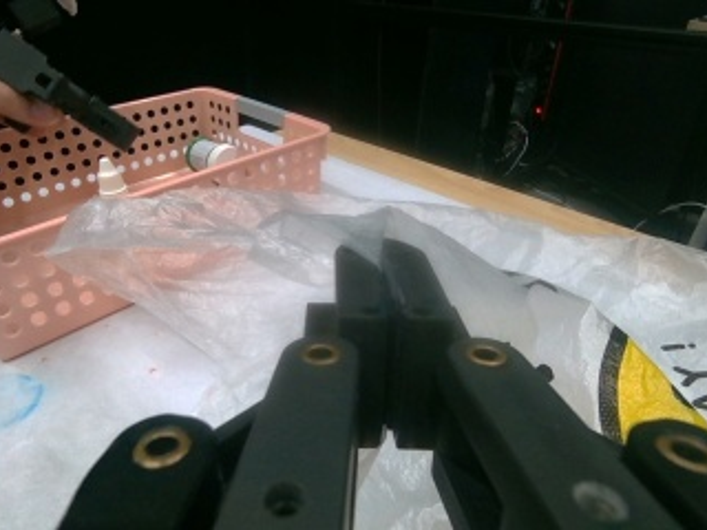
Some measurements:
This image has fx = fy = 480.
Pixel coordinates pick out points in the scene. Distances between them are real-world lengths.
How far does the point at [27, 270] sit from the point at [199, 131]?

approximately 12.0 in

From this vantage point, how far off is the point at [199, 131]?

approximately 21.0 in

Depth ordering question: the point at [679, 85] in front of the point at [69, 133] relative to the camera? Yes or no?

no

